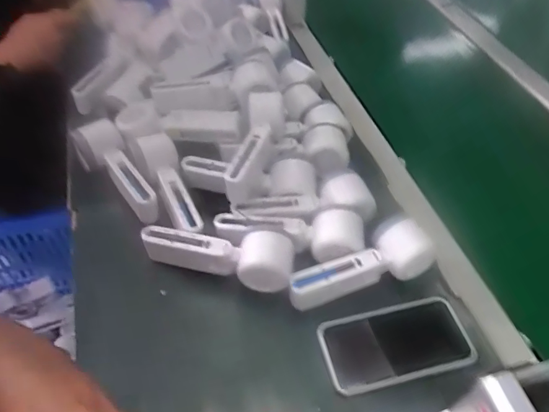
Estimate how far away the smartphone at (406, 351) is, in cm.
47.4
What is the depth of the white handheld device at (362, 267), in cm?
50.1
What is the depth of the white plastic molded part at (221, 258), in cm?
51.3
